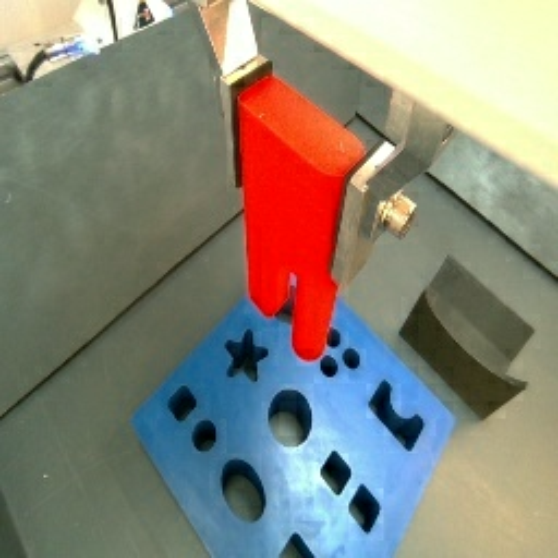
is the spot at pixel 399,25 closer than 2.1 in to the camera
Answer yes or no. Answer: no
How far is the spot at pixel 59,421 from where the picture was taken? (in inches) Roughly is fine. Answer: 14
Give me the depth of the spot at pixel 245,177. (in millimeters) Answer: 155
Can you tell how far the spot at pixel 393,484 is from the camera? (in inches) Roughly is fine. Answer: 12
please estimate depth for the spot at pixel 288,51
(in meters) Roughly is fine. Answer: 0.51
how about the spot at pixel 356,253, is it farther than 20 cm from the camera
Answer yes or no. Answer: no
